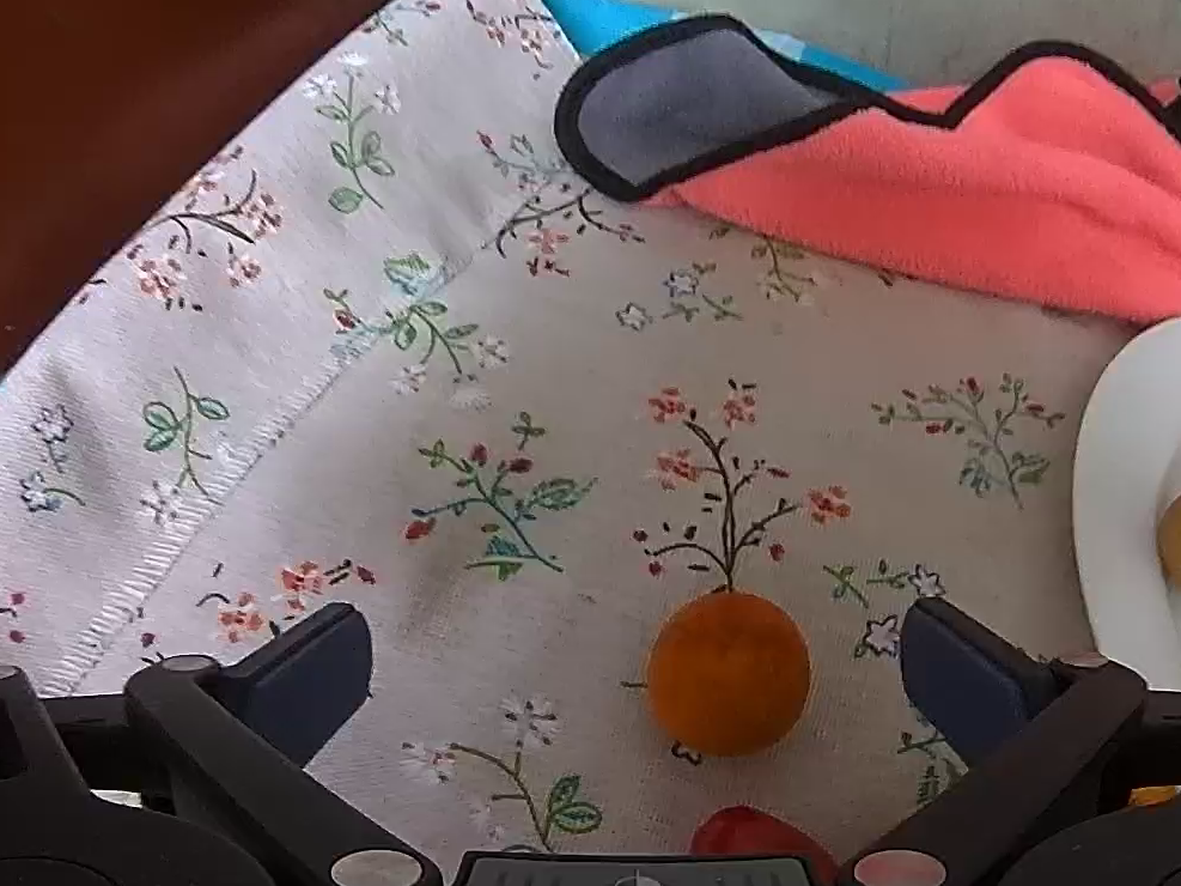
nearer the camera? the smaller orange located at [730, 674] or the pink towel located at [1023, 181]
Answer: the smaller orange
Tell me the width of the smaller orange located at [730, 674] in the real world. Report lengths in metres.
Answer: 0.03 metres
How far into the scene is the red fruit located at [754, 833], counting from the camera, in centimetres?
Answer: 15 centimetres
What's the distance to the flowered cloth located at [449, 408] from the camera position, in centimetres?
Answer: 21 centimetres
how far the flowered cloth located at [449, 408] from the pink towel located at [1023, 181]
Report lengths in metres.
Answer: 0.18 metres
